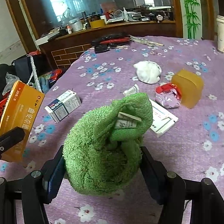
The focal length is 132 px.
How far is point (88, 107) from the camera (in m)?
0.302
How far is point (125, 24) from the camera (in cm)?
71.3
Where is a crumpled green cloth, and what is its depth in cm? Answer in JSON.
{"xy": [105, 150], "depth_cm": 9.3}
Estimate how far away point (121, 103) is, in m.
0.083
